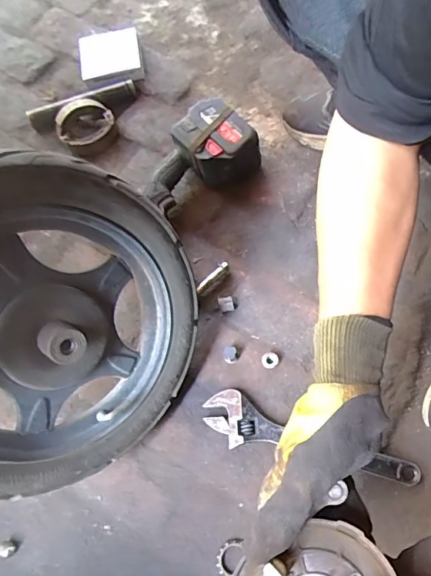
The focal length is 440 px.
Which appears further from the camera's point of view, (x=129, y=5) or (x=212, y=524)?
(x=129, y=5)

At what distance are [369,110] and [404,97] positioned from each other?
1.08 inches

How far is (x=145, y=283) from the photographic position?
0.548m

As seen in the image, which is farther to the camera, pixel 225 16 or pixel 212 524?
pixel 225 16

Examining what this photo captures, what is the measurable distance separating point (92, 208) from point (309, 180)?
15.22 inches

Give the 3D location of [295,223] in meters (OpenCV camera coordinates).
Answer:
(0.136, -0.098, 0.711)

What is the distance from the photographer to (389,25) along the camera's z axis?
0.287 metres

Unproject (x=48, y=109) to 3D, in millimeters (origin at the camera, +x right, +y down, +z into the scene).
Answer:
(-287, -306, 867)

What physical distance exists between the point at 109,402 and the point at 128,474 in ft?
0.362

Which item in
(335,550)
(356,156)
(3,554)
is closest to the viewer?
(335,550)

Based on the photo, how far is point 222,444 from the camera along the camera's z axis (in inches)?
22.30

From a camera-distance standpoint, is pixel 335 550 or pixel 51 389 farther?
pixel 51 389

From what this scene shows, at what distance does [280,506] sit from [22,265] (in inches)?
13.17

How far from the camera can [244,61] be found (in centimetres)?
89.9

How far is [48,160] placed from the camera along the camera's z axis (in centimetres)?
44.3

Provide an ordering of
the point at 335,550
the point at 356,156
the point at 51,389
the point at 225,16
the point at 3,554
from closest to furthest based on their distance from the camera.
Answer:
the point at 335,550
the point at 356,156
the point at 51,389
the point at 3,554
the point at 225,16

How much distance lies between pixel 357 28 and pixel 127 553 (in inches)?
23.70

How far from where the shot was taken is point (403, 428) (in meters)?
0.543

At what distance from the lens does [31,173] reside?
431 millimetres

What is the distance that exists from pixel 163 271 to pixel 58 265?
0.306m

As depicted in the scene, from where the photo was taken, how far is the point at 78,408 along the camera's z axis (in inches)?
24.88

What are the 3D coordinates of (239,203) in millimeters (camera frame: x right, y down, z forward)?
(47, -130, 736)

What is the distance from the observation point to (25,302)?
0.461 meters
